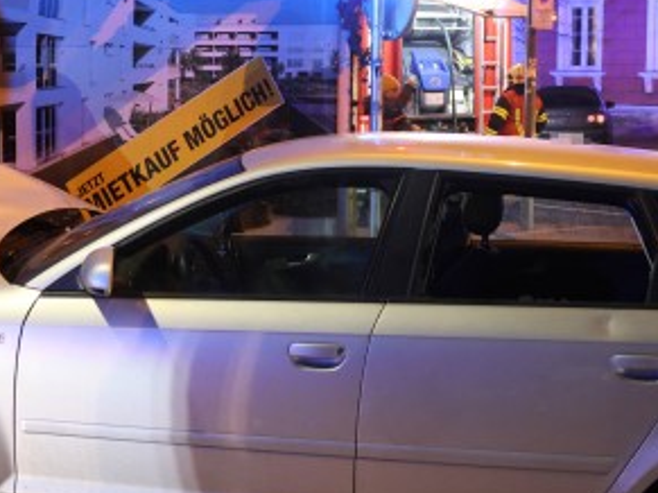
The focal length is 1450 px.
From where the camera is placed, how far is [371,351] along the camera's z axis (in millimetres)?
4439

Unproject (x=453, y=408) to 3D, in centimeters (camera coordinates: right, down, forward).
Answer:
(38, 49, 439)

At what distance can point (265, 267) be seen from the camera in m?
5.18

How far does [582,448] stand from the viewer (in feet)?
14.2

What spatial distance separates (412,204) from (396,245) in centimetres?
14

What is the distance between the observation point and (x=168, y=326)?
4.59 meters

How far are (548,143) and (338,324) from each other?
3.36 feet

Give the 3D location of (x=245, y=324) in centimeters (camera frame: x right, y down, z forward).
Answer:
(-26, 24, 454)

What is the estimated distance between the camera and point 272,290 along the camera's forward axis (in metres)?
4.64

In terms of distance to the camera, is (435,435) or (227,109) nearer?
(435,435)

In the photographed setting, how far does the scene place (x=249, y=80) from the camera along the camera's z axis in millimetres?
8826

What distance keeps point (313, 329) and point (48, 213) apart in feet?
6.00

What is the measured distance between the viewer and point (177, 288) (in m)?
4.71

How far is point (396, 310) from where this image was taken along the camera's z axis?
4.48 metres

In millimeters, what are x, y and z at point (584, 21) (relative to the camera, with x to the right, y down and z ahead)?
(6655, -5859, 37608)

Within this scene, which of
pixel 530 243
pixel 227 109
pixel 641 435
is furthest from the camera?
pixel 227 109

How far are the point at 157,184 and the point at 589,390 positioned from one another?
4.79 m

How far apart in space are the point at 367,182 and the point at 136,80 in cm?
408

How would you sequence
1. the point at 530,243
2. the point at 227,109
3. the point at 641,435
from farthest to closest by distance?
the point at 227,109, the point at 530,243, the point at 641,435

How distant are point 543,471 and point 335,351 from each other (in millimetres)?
728

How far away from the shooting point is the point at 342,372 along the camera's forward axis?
4.45m

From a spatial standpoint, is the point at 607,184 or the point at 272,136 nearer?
the point at 607,184

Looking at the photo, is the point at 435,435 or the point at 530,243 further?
the point at 530,243
